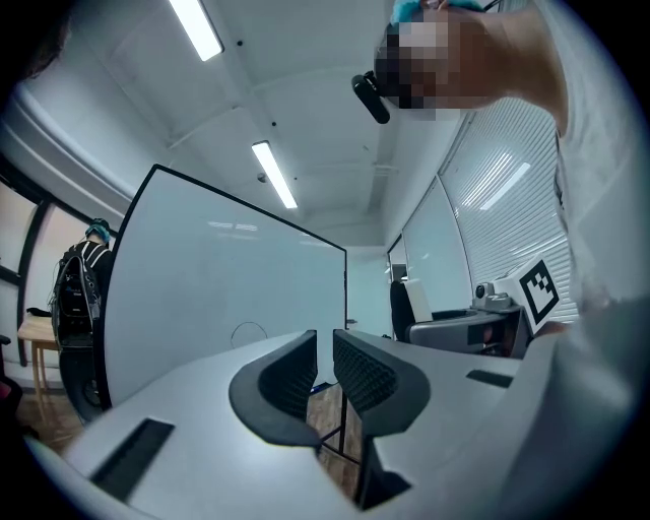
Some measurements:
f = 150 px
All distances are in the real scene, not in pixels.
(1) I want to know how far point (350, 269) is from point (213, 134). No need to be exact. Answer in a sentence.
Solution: The distance of point (350, 269) from point (213, 134) is about 3.0 meters.
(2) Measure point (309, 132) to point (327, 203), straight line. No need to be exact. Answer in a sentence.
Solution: The distance separating point (309, 132) and point (327, 203) is roughly 1.5 meters.
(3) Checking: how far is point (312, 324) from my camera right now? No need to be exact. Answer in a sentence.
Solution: The range from the camera to point (312, 324) is 0.8 meters.
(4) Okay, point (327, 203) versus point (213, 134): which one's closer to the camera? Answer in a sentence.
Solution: Between point (327, 203) and point (213, 134), the one that comes first in depth is point (213, 134).
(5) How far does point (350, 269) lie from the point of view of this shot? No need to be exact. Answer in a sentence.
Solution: The picture puts point (350, 269) at a depth of 2.9 meters.
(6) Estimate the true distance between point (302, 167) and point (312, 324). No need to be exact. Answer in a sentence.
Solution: The estimated distance from point (312, 324) to point (302, 167) is 2.4 meters.
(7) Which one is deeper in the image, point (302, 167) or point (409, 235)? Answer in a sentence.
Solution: Between point (409, 235) and point (302, 167), the more distant from the lens is point (302, 167).
